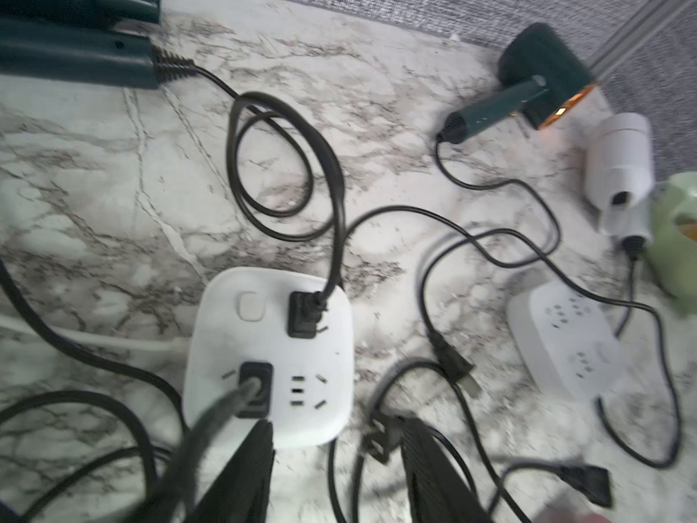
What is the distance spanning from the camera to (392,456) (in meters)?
0.20

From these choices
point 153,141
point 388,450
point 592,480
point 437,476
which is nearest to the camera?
point 437,476

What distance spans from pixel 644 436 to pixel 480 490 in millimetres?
212

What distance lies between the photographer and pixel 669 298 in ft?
1.34

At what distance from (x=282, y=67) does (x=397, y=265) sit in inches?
8.44

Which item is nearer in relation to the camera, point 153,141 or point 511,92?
point 153,141

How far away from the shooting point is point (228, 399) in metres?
0.12

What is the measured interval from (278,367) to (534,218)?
0.35m

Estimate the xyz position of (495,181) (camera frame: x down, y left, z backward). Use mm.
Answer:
(-89, -173, -356)

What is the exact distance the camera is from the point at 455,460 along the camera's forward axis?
0.22m

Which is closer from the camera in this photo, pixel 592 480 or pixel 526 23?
pixel 592 480

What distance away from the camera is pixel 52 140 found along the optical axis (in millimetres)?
187

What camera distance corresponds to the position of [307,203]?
24.6cm

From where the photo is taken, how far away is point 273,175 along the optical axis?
24.3cm

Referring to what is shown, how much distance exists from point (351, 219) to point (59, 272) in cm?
20.2

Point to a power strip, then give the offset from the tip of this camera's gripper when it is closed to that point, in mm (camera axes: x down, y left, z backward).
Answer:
(219, 335), offset (-19, 56, -40)

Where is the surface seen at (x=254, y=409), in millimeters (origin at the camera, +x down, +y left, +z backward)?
(61, 42, -126)

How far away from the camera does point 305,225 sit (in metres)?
0.24
